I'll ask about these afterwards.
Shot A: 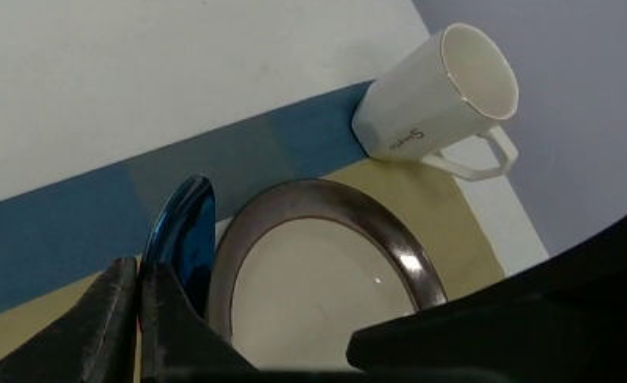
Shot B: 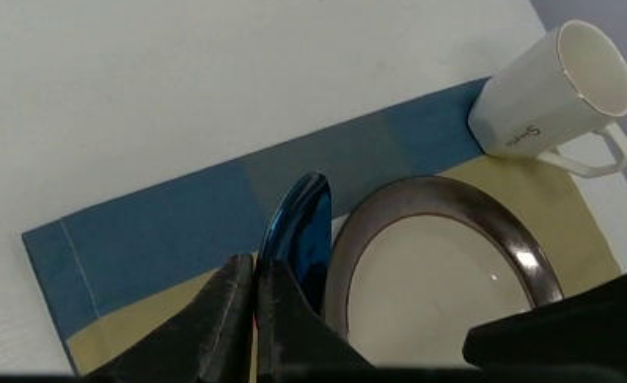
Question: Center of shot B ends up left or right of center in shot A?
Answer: left

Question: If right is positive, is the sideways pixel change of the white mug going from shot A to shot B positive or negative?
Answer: positive

